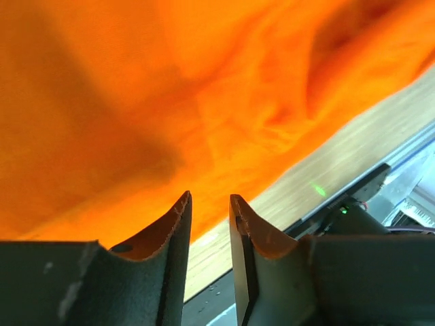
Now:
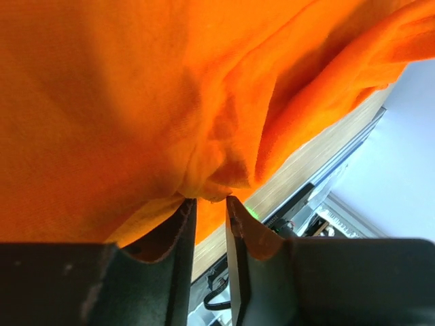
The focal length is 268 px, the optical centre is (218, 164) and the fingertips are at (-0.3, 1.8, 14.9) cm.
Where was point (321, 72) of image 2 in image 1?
[374, 21]
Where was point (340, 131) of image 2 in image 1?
[419, 103]
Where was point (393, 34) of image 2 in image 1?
out of view
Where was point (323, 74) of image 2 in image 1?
[376, 22]
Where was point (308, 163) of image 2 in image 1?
[379, 136]
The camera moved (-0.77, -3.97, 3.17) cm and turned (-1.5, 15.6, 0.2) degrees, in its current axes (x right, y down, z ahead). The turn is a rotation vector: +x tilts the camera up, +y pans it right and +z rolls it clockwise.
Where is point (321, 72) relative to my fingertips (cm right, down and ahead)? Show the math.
Match in image 1: (374, 21)
Lens distortion: small
Corrected for the turn = (374, 21) rotated by (1.5, -15.6, -0.2) degrees = (289, 28)
Parallax in y = 28 - 72 = -44 px
Pixels from centre = 28 - 164 = -136 px
Depth = (focal length * move down - pixels from centre * move ahead) / parallax = (268 * (-3.97) - (-136) * 3.17) / (-44) = (-1063.96 - (-431.12)) / (-44) = -632.84 / (-44) = 14.4 cm
Right of the camera = (x - centre x) * depth / focal length = (321 - 218) * 14.4 / 268 = 5.5 cm
Down from the camera = (y - centre y) * depth / focal length = (72 - 164) * 14.4 / 268 = -4.9 cm
Offset = (right, down, depth) - fingertips = (5.5, -4.9, 14.4) - (-0.3, 1.8, 14.9) = (5.8, -6.7, -0.5) cm
Would the fingertips close on that exact spot? no
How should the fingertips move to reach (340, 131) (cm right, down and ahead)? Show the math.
Match in image 1: (419, 103)
Lens distortion: small
Corrected for the turn = (419, 103) rotated by (1.5, -15.6, -0.2) degrees = (323, 104)
Parallax in y = 104 - 131 = -27 px
Pixels from centre = 104 - 164 = -60 px
Depth = (focal length * move down - pixels from centre * move ahead) / parallax = (268 * (-3.97) - (-60) * 3.17) / (-27) = (-1063.96 - (-190.2)) / (-27) = -873.76 / (-27) = 32.4 cm
Right of the camera: about 15.0 cm
Down from the camera: about -4.0 cm
Offset = (right, down, depth) - fingertips = (15.0, -4.0, 32.4) - (-0.3, 1.8, 14.9) = (15.3, -5.8, 17.5) cm
Would the fingertips close on that exact spot? no
